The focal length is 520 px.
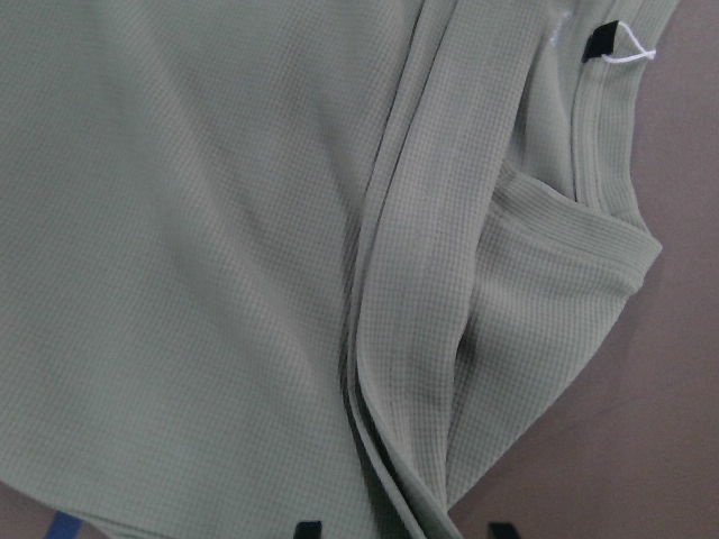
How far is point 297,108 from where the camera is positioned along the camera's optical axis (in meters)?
0.21

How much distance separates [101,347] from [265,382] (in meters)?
0.06

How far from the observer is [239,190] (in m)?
0.20

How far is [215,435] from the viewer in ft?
0.61

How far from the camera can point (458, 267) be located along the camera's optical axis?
19.9cm

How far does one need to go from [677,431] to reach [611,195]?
9.6 centimetres

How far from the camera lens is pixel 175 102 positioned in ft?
0.67

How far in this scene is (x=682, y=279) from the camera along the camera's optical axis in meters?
0.21

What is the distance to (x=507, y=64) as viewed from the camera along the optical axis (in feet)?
0.71

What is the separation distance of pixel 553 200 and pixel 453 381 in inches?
3.24

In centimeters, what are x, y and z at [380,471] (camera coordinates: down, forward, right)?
(7.0, 18.0, 0.7)

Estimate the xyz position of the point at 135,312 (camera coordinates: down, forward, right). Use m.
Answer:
(0.017, 0.193, -0.084)

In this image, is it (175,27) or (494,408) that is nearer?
(494,408)

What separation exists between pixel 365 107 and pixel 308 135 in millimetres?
26

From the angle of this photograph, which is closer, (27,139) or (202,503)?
(202,503)

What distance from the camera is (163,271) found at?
196 millimetres

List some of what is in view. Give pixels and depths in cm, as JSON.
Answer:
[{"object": "small neck label", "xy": [606, 44], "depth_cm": 21.8}]
